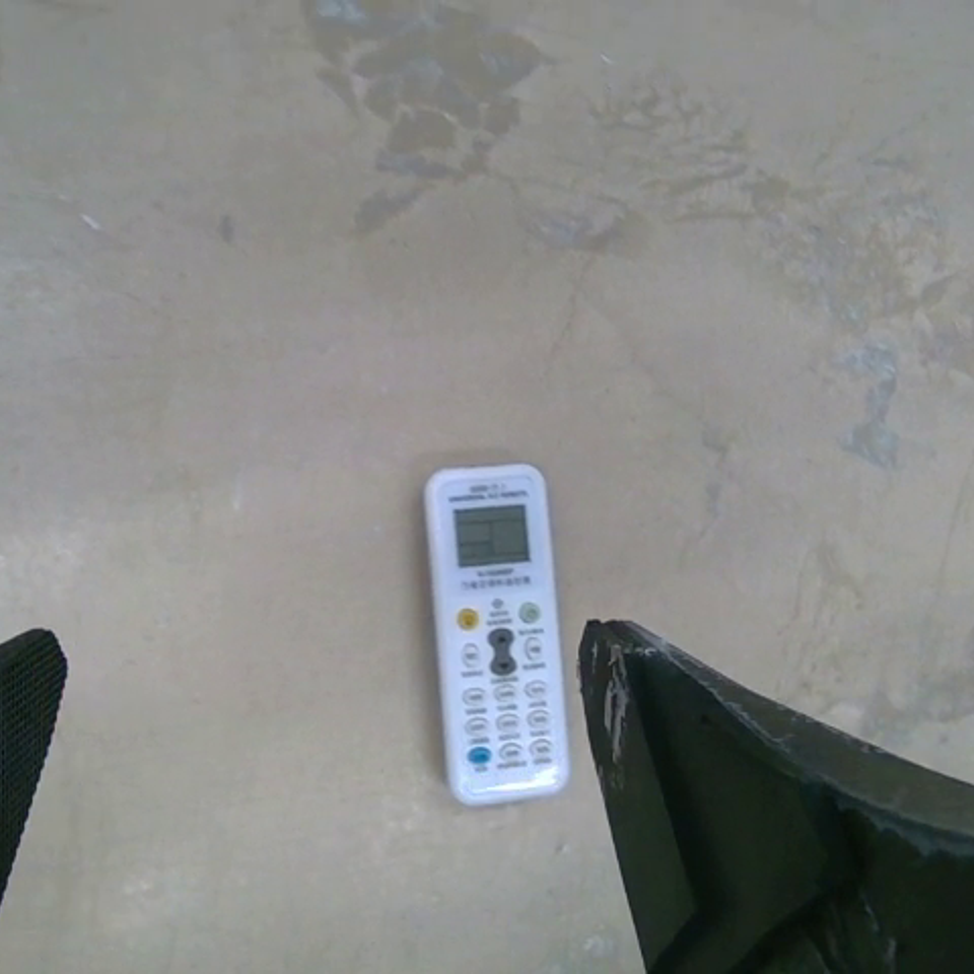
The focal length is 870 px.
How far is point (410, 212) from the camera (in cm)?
36.8
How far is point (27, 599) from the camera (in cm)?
33.6
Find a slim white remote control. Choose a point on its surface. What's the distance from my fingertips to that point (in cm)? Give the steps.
Where the fingertips would meet: at (331, 638), depth ≈ 14.8 cm
Slim white remote control: at (488, 512), depth ≈ 34.2 cm
Forward = object depth - fingertip depth = 34.2 - 14.8 = 19.4 cm
Right of the fingertips ≈ 5.1 cm
Down from the fingertips ≈ -1.7 cm
Straight-line distance = √(forward² + right² + down²) = √(19.4² + 5.1² + (-1.7)²) = 20.1 cm
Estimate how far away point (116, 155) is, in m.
0.350
